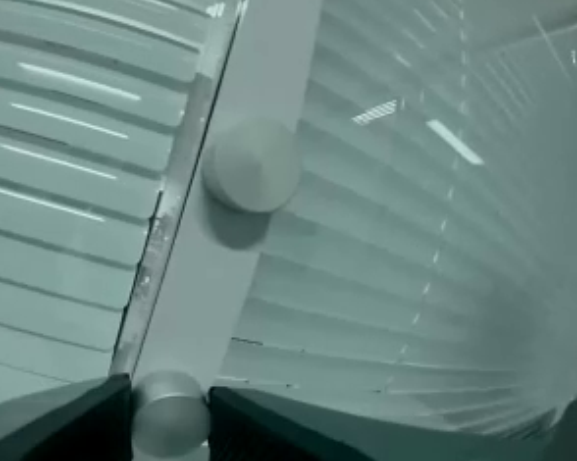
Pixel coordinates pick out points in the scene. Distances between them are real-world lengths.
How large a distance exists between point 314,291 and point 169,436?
103 millimetres

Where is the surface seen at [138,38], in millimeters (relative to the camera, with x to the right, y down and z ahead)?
(-55, -82, 99)

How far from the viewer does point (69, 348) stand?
9.7 cm

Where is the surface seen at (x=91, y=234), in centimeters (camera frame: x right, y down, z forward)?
(-7.7, 0.1, 9.9)

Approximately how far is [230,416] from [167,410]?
23 millimetres

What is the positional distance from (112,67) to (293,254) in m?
0.12

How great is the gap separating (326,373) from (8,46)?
0.770 ft

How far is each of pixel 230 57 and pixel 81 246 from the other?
0.10 m

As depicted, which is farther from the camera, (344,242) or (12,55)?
(344,242)

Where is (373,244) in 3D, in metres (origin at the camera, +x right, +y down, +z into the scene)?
(0.050, 0.008, 0.185)

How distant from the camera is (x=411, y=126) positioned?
0.640ft

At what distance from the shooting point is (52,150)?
8.7 centimetres

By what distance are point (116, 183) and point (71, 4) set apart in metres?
0.08

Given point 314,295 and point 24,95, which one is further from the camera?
point 314,295

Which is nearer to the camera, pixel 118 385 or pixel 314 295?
pixel 118 385

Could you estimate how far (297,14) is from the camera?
10.9 cm

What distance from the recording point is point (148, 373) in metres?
0.09

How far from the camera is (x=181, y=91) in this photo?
0.11 meters

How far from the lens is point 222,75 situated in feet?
0.33

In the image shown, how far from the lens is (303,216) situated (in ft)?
0.52

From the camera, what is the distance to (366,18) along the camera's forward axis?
0.17m
